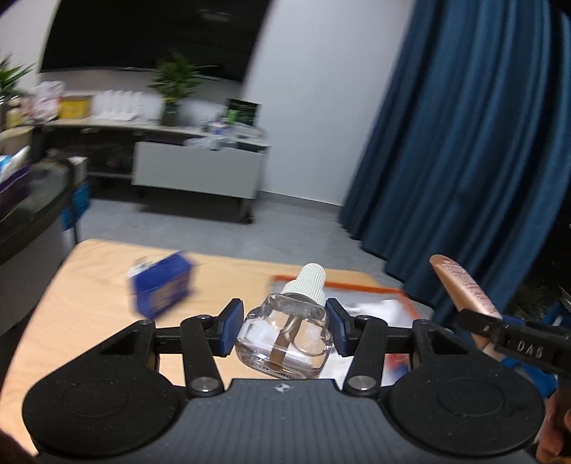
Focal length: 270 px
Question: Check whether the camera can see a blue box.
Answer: yes

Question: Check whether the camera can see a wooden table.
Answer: yes

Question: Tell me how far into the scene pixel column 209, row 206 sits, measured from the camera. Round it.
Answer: approx. 1.5 meters

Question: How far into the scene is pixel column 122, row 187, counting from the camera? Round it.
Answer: approx. 1.4 meters

